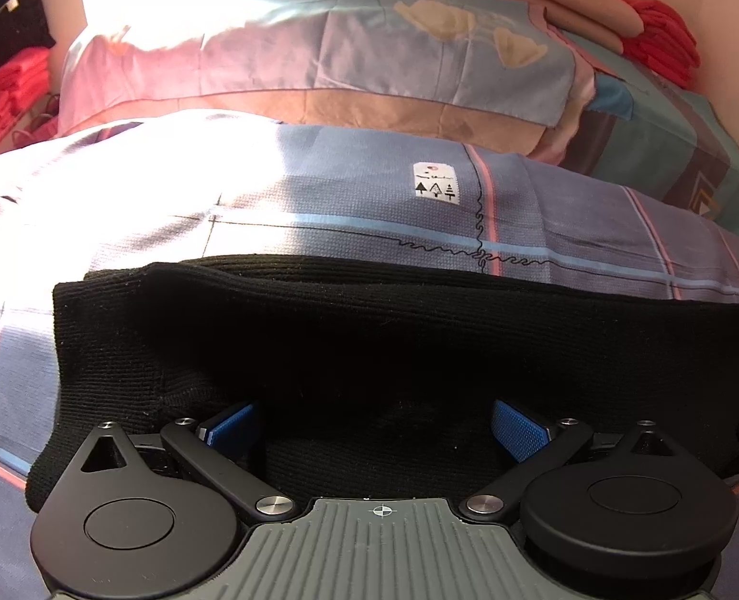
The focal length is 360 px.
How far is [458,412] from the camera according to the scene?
143mm

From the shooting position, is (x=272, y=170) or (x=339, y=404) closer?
(x=339, y=404)

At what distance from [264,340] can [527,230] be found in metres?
0.163

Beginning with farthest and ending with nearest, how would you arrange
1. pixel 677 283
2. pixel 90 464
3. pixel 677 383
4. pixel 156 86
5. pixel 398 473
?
pixel 156 86, pixel 677 283, pixel 677 383, pixel 398 473, pixel 90 464

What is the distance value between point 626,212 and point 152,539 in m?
0.334

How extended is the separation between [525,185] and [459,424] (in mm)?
169

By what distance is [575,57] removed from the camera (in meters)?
0.489

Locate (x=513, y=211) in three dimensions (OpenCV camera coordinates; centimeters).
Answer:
(9.0, -5.6, 20.7)

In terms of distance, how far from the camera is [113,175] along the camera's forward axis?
0.645 ft

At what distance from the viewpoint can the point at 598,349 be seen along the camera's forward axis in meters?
0.153

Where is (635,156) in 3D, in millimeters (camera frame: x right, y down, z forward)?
(581, -326, 579)

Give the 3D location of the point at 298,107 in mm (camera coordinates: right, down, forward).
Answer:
(-128, -346, 568)

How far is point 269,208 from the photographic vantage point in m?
0.188

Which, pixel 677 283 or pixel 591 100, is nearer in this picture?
pixel 677 283

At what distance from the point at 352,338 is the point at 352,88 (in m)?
0.556

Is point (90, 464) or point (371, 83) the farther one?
point (371, 83)

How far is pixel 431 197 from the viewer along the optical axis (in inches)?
7.80

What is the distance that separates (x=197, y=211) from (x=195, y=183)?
2.6 centimetres

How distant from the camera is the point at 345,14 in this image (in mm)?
472

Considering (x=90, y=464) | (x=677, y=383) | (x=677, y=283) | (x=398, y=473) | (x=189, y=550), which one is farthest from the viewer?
(x=677, y=283)

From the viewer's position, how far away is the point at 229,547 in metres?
0.047

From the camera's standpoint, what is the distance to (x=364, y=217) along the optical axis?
7.44 inches

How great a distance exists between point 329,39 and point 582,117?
490mm
